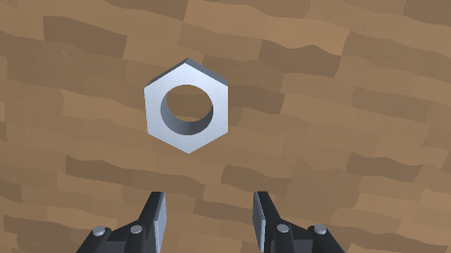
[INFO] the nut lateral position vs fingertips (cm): 1.6 left
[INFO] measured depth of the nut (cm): 15.3
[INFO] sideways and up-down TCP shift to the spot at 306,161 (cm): 5.5 right, 1.5 up
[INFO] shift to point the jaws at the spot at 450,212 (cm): 14.7 right, 1.9 down
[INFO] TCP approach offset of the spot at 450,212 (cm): 2.2
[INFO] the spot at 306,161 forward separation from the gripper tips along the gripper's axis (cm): 2.1
